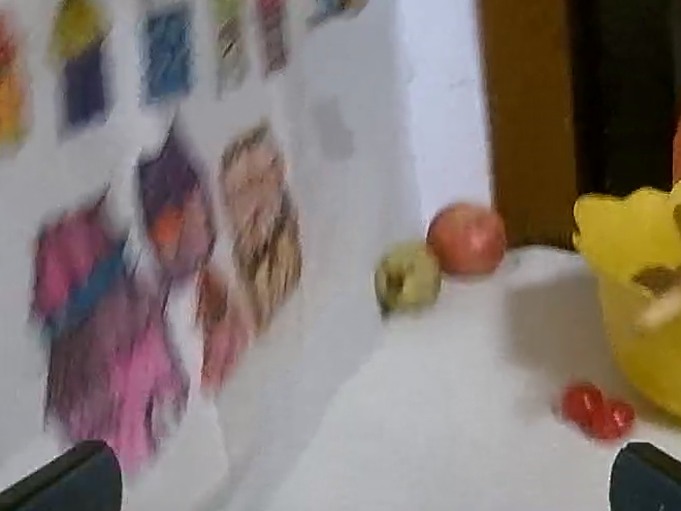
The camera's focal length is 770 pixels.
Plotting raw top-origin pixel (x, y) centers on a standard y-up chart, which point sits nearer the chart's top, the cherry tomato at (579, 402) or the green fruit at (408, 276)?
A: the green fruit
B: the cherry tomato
B
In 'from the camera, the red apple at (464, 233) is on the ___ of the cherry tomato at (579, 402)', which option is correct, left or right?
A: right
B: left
B
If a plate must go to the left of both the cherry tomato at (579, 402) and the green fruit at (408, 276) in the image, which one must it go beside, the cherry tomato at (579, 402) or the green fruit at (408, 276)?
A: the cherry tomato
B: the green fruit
B
